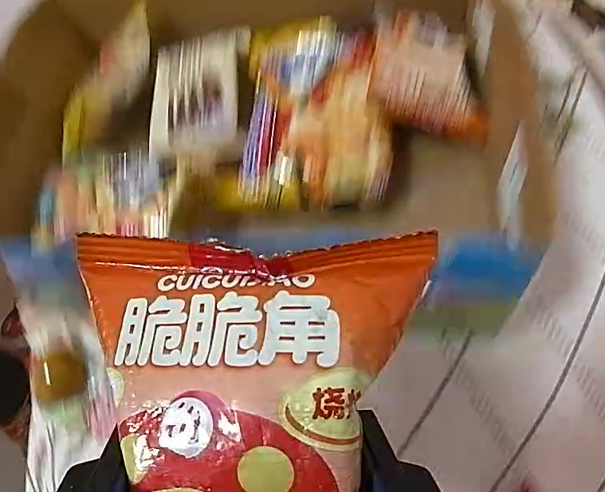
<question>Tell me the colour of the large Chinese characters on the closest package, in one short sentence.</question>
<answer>The large characters are white.</answer>
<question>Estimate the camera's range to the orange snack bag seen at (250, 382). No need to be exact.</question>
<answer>9 cm</answer>
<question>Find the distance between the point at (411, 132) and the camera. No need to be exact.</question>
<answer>31 cm</answer>
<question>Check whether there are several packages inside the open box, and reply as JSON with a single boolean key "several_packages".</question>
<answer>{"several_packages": true}</answer>
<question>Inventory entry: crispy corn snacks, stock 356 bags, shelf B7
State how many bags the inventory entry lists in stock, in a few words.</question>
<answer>356 bags</answer>
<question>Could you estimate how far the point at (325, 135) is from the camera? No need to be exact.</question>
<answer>28 cm</answer>
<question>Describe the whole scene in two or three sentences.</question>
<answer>A shiny orange and red snack bag with Chinese lettering is held up close to the camera between dark gripper fingers. Behind it, an open cardboard box holds several blurry, colourful packages. The box rests on a pale surface with dark lines.</answer>
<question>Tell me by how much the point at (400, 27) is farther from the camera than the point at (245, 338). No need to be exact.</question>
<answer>21 cm</answer>
